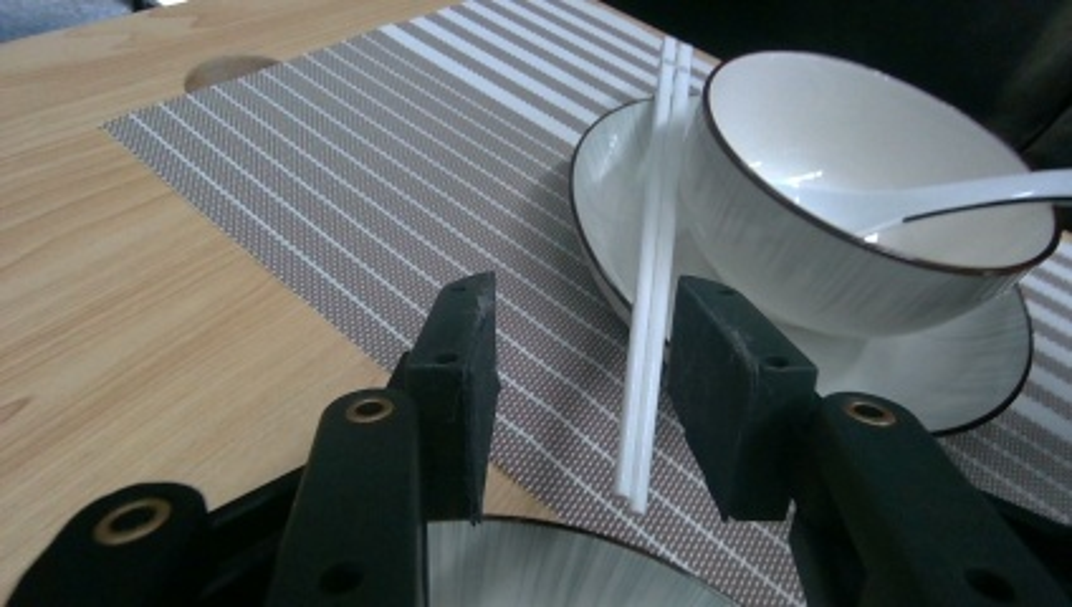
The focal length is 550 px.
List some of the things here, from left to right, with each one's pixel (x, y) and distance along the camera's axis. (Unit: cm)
1. gray striped placemat: [372, 173], 23.6 cm
2. white plate: [511, 562], 11.7 cm
3. white chopstick: [648, 322], 16.0 cm
4. white bowl: [764, 127], 21.3 cm
5. white spoon: [853, 211], 19.7 cm
6. white plate: [962, 373], 19.2 cm

